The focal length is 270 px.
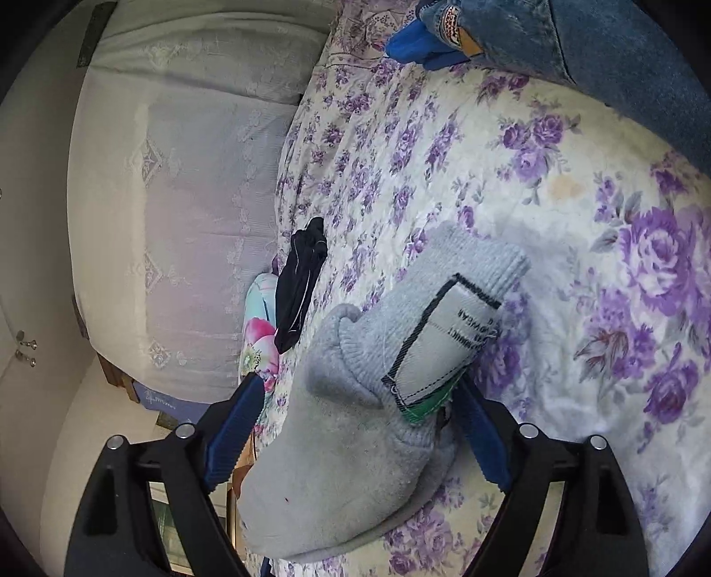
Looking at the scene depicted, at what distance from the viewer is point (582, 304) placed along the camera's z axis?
68 mm

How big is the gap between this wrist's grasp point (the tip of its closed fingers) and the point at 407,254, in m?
0.116

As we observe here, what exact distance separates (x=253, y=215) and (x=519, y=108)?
2.851 feet

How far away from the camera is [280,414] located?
56.4 cm

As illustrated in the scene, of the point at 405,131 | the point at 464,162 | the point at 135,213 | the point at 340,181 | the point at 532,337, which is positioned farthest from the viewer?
the point at 135,213

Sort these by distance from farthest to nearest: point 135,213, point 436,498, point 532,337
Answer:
point 135,213 → point 436,498 → point 532,337

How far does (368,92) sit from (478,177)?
0.497m

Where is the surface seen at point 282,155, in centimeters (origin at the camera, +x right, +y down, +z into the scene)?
(-22.0, -43.3, 69.7)

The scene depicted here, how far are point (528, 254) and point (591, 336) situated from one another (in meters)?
0.046

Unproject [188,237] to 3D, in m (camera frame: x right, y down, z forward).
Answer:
(-0.614, -0.239, 0.834)

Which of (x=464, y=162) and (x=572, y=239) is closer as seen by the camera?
(x=572, y=239)

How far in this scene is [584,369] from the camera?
0.063 m

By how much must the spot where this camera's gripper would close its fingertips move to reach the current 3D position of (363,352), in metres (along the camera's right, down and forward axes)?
(0.001, -0.017, -0.022)

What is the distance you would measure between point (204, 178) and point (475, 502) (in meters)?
0.957

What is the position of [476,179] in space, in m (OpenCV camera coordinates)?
(0.070, -0.073, 0.138)

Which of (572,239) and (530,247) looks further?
(530,247)

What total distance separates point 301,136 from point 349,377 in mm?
728

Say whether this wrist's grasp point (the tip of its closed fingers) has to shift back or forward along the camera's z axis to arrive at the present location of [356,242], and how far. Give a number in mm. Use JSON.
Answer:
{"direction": "forward", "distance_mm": 223}

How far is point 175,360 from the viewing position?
1.121 metres

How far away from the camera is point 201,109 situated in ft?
1.814

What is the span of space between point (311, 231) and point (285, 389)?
1.195 ft

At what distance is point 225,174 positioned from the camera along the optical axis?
0.712 meters

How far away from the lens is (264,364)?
689mm

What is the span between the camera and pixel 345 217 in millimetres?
452

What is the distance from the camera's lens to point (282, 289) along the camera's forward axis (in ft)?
2.129

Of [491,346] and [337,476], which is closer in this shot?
[491,346]

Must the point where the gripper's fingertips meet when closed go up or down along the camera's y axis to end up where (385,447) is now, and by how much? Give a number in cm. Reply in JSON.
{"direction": "down", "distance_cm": 2.5}
